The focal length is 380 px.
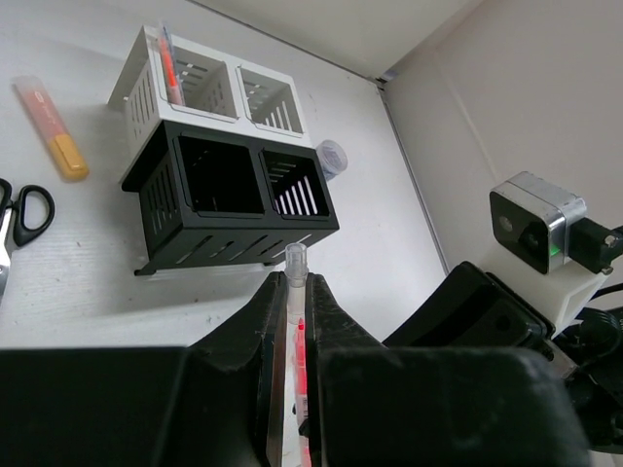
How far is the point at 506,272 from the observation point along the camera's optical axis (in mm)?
212

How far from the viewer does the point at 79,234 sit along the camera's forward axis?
14.77 inches

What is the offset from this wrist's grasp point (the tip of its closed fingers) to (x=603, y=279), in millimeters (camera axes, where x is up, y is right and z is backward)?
(-4, 148, -35)

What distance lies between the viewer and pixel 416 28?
2.707 feet

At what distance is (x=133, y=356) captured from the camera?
0.034 meters

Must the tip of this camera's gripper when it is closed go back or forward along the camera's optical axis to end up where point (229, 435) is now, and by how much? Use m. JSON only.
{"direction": "back", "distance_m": 0.094}

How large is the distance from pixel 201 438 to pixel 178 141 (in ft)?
1.079

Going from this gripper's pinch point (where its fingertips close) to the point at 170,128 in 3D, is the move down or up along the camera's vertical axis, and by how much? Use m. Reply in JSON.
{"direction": "up", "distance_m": 0.114}

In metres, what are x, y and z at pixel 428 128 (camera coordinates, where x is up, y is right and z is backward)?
(0.270, 0.281, -0.932)

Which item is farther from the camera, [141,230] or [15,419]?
[141,230]

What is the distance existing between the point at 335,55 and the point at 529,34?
39.8 cm

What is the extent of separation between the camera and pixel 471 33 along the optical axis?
0.854m

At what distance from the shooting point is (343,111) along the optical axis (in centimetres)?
79.1

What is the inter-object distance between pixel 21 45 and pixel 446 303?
19.71 inches

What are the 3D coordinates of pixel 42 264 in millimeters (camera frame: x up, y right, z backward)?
(-23, -250, -346)

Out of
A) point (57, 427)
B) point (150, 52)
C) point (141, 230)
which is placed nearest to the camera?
point (57, 427)

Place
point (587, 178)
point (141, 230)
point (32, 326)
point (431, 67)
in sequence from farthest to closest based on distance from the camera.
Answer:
point (431, 67)
point (587, 178)
point (141, 230)
point (32, 326)

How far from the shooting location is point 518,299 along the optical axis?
20.3cm

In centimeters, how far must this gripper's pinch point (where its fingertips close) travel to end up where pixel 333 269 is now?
44.6

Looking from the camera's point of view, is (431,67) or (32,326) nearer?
(32,326)

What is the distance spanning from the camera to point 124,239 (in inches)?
15.86

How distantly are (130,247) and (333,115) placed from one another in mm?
498

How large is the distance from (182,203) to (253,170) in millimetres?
92

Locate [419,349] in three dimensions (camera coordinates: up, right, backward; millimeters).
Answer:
(-10, 9, -34)

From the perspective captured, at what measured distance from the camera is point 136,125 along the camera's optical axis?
1.329 ft

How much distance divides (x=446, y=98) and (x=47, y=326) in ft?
2.925

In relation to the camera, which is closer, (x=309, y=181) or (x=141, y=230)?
(x=141, y=230)
